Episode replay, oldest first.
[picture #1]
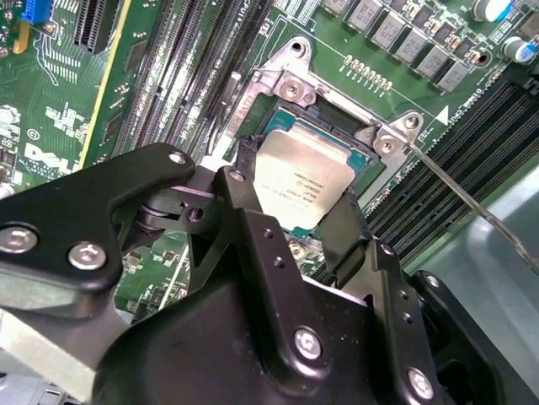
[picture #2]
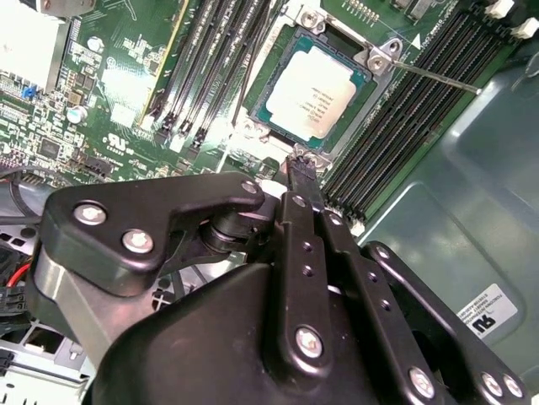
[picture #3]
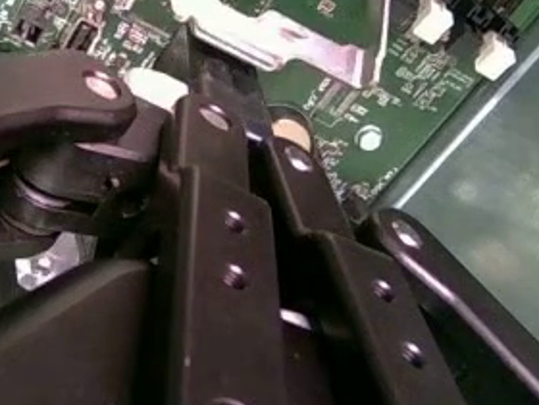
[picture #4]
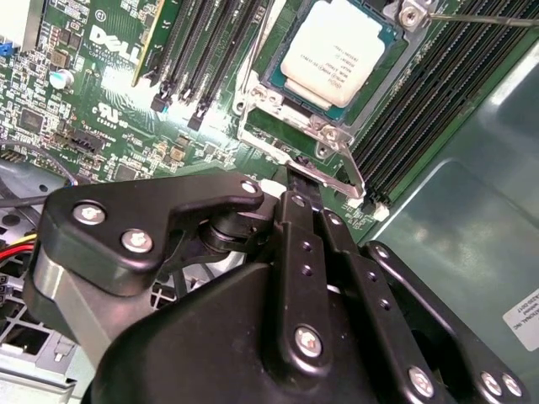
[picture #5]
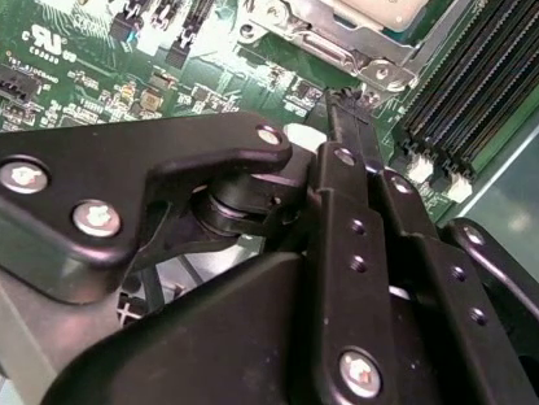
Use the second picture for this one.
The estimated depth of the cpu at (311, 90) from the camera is 19.4cm.
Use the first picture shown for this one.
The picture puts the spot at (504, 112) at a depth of 13.3cm.
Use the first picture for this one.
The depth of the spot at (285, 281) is 7.3cm.
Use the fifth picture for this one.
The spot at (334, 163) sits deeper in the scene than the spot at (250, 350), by 4.8cm.
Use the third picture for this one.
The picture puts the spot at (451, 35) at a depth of 19.3cm.
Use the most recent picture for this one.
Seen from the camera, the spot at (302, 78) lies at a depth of 19.9cm.
